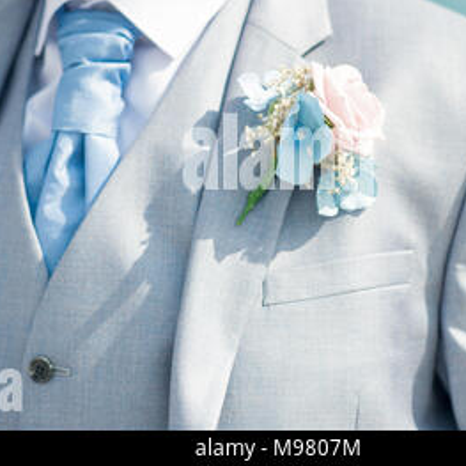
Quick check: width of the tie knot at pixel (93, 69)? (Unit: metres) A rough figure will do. ~0.05 m
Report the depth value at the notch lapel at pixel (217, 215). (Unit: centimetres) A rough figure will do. ~87 cm
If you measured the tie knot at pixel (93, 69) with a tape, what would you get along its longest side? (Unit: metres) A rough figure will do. ~0.09 m
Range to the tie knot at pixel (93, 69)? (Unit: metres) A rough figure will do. ~0.92 m
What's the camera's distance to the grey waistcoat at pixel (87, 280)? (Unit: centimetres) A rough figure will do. ~86 cm
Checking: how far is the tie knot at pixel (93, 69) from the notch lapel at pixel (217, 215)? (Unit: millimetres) ~147 mm
